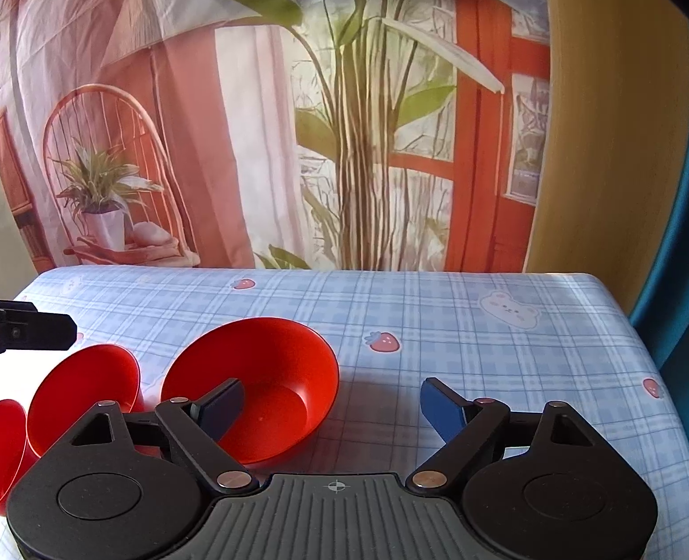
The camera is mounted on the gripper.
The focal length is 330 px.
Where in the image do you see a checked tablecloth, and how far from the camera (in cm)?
[482, 349], 26.1 centimetres
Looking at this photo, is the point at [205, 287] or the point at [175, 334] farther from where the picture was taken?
Depth comparison of the point at [205, 287] and the point at [175, 334]: the farther is the point at [205, 287].
